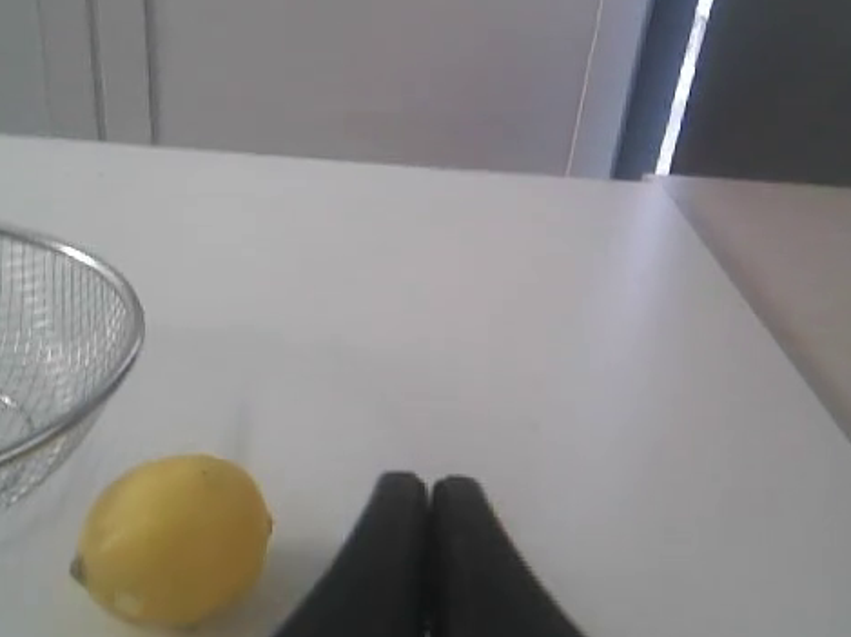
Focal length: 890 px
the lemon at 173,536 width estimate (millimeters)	61
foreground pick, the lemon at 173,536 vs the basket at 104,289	lemon
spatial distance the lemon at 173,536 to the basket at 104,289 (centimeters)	15
